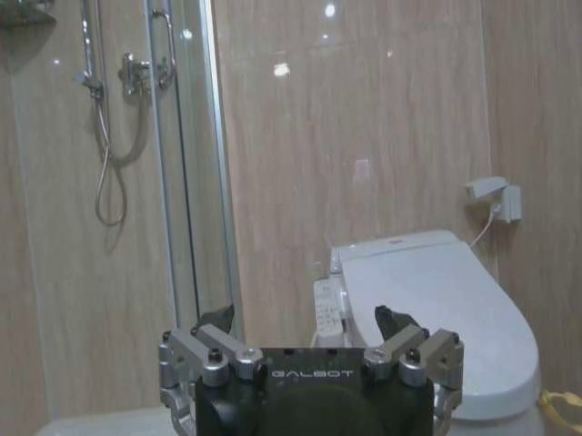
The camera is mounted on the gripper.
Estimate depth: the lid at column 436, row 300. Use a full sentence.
The lid at column 436, row 300 appears at a camera distance of 721mm.
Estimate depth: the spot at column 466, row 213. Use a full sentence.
The distance between the lens and the spot at column 466, row 213 is 1172mm.
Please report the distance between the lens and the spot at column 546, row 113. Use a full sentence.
The spot at column 546, row 113 lies at roughly 956mm from the camera.
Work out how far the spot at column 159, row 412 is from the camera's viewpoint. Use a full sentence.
The estimated depth of the spot at column 159, row 412 from the camera is 1181mm.
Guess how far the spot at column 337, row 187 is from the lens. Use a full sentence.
From the lens, the spot at column 337, row 187 is about 1217mm away.
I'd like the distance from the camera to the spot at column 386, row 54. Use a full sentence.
The spot at column 386, row 54 appears at a camera distance of 1211mm.
